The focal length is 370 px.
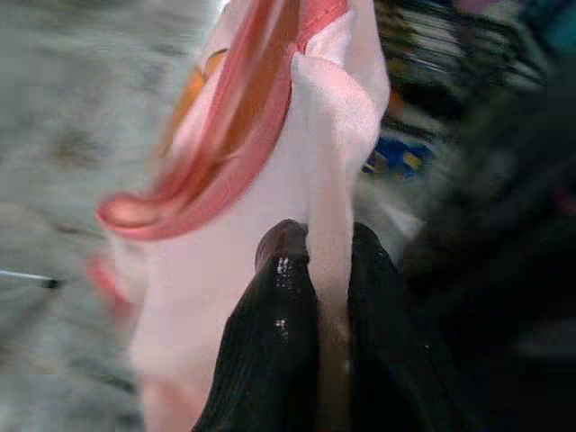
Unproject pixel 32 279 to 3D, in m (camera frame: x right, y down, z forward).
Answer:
(-0.587, 0.152, 0.823)

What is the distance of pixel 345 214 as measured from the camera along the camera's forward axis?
0.07 metres

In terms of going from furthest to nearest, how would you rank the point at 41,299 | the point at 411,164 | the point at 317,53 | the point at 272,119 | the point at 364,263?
the point at 411,164, the point at 41,299, the point at 272,119, the point at 317,53, the point at 364,263

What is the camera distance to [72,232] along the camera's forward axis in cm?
89.0

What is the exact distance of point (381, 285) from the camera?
62mm

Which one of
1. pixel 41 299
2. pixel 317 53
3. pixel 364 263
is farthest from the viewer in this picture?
pixel 41 299

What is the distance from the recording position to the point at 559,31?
0.85 meters

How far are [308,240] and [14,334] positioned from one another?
950mm

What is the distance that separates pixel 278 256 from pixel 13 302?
972 mm

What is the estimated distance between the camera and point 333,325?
65mm

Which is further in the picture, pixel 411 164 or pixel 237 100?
pixel 411 164

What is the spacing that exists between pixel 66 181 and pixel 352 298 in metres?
1.10

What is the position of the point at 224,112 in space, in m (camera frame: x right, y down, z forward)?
(-0.031, -0.048, 0.173)

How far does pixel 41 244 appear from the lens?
0.86 meters

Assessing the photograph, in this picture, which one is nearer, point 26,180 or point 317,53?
point 317,53

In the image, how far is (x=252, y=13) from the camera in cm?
15.7

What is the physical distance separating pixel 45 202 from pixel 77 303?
0.30 m

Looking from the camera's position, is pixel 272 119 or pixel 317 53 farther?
pixel 272 119

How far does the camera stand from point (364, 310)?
0.06 m

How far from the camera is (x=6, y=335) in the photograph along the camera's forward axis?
76.9 cm

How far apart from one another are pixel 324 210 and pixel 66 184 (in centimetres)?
108.6

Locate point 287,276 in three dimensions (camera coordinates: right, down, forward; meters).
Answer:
(0.000, 0.011, 0.063)

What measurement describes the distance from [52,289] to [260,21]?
0.88 metres
